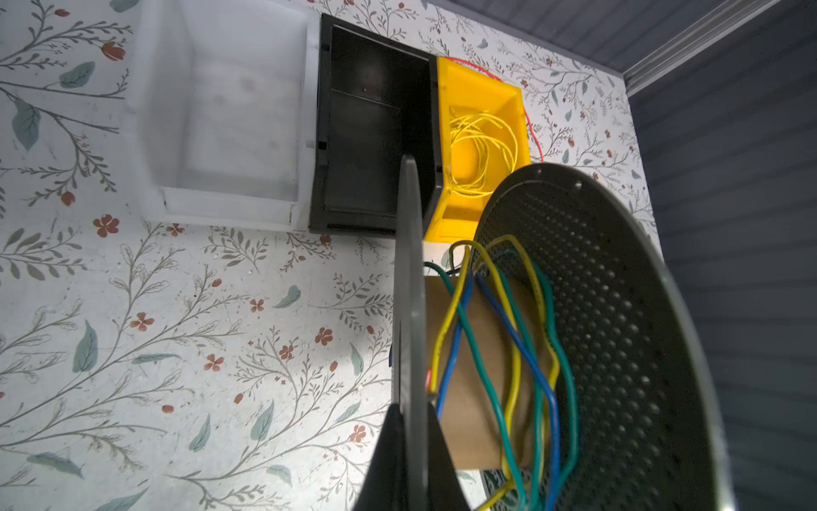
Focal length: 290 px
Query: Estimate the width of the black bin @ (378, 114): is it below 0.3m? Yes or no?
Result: Yes.
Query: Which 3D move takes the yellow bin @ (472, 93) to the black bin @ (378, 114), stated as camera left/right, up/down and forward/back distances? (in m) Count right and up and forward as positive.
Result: [-0.113, -0.019, +0.010]
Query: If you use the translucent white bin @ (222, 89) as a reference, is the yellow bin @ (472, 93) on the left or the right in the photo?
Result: right
